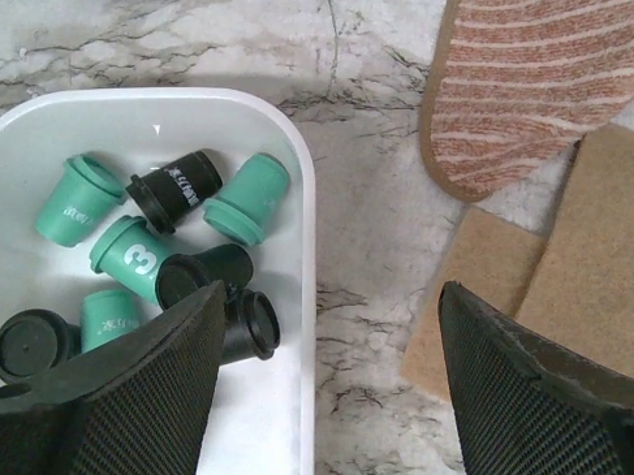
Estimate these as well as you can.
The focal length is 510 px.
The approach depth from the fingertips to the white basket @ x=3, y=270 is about 0.07 m.
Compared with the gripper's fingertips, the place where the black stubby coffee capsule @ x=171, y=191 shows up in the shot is higher.
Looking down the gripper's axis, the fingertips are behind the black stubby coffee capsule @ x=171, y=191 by 0.10 m.
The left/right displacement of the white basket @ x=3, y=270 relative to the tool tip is 0.16 m to the left.
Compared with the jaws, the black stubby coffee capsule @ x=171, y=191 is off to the left.
